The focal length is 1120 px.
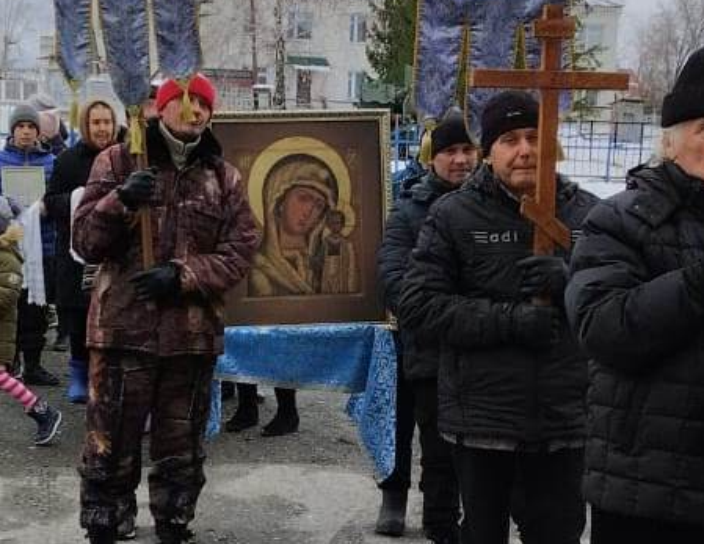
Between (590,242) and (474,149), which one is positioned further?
(474,149)

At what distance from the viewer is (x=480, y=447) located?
3584 millimetres

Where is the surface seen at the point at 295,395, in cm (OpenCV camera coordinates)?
(-37, 81, 743)

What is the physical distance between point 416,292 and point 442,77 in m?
4.01

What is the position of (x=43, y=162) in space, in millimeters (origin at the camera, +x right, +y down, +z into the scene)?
(-2171, -772, 7760)

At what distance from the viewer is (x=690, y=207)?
8.78 ft

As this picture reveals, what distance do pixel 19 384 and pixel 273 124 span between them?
6.75ft

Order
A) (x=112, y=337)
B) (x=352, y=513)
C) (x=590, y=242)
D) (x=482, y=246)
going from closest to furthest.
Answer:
(x=590, y=242), (x=482, y=246), (x=112, y=337), (x=352, y=513)

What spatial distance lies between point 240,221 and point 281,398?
2619 millimetres

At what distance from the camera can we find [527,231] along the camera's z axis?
365 centimetres

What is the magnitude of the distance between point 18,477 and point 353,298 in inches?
77.6

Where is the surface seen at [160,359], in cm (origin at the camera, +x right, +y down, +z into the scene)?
(-75, 34, 439)

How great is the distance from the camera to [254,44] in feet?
121

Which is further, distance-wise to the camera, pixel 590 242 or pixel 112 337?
pixel 112 337

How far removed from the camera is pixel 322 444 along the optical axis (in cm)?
670

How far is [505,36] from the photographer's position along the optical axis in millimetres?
7433

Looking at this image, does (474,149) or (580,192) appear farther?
(474,149)

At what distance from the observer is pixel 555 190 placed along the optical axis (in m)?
3.65

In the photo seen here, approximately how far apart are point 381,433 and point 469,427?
183 cm

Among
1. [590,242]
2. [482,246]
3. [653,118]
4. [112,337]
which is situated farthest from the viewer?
[653,118]

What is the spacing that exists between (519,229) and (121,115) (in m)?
3.91

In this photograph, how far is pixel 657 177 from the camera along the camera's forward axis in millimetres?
2693

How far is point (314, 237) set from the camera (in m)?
5.82
